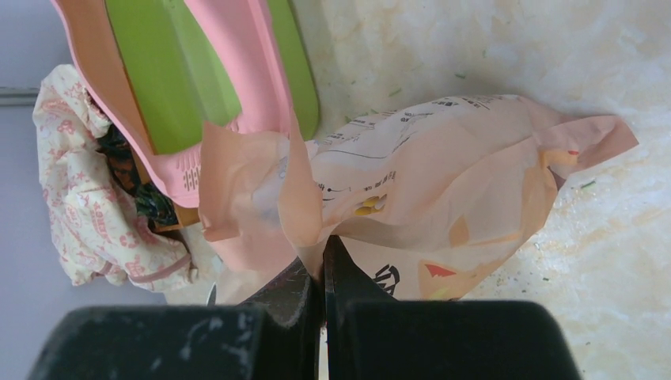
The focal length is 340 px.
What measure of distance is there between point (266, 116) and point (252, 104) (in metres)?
0.02

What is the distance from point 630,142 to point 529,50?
0.10 meters

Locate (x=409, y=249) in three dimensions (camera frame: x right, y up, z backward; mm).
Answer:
(33, -26, -153)

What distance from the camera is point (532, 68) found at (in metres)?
0.27

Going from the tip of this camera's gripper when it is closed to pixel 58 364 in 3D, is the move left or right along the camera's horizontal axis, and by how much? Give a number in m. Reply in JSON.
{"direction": "left", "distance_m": 0.021}

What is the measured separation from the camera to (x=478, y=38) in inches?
11.20

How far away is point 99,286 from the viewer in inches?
29.56

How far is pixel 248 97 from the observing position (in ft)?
1.02

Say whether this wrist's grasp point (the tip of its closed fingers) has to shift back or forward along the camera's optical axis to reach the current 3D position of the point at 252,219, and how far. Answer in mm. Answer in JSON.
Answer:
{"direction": "forward", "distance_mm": 40}

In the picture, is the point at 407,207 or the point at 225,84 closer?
the point at 407,207

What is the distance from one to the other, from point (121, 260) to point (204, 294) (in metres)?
0.17

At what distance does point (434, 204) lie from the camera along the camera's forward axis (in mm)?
161

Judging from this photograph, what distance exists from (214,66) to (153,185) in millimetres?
231

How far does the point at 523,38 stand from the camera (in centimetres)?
26.6

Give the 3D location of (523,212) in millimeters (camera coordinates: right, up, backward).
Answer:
(117, -13, -212)

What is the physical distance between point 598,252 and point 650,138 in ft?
0.30

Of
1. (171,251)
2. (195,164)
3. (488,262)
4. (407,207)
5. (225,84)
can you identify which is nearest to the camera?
(407,207)

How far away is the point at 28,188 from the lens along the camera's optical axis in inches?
27.51

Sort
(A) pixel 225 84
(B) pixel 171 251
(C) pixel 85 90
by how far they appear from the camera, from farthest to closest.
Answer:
(B) pixel 171 251, (C) pixel 85 90, (A) pixel 225 84

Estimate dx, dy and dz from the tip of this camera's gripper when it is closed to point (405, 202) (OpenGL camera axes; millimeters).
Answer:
(35, 16, -5)

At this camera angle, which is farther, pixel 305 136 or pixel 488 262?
pixel 305 136

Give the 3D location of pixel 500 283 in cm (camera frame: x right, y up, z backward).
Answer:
(15.6, -8.7, -32.3)

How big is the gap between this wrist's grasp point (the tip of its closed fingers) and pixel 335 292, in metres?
0.07

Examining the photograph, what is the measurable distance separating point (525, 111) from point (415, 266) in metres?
0.17

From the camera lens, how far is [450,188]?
17.0 centimetres

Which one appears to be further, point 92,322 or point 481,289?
point 481,289

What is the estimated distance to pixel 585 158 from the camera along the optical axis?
26.0 centimetres
